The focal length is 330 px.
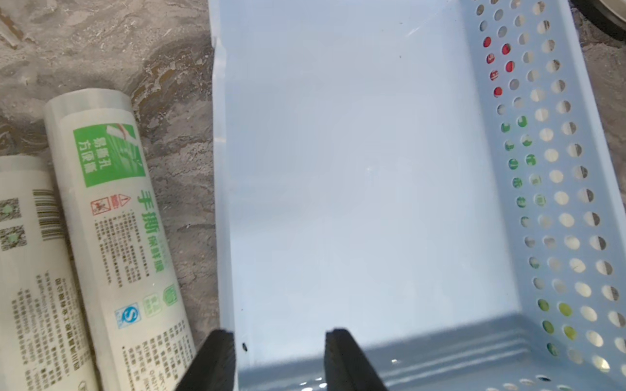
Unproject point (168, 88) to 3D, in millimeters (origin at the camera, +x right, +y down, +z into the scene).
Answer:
(-105, -73, 221)

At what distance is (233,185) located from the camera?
0.23 m

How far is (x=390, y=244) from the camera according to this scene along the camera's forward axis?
26.1 centimetres

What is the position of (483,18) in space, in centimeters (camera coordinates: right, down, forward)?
(14.8, -14.6, 29.2)

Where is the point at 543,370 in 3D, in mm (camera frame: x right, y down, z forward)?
(164, 117, 265)

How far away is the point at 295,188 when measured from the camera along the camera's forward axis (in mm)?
242

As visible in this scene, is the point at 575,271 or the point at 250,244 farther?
the point at 575,271

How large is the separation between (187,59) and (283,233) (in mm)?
139

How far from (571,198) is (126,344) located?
29.8 cm

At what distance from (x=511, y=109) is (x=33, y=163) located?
0.34m

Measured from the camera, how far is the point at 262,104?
24.1cm

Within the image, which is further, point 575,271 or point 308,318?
point 575,271

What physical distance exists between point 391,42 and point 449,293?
19.8cm

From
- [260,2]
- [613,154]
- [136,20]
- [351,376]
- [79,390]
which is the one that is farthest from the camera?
[613,154]

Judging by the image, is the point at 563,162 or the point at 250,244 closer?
the point at 250,244

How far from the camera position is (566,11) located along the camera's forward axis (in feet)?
0.79

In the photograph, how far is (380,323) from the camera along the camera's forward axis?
0.25 meters

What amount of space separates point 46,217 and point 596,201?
1.122 feet

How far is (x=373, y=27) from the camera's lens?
278 millimetres

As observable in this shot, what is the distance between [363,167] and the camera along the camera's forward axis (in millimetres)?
261

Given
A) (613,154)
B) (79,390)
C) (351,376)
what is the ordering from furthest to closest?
1. (613,154)
2. (79,390)
3. (351,376)

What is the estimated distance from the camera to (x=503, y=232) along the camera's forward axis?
294 millimetres

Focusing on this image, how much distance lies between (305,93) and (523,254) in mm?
213
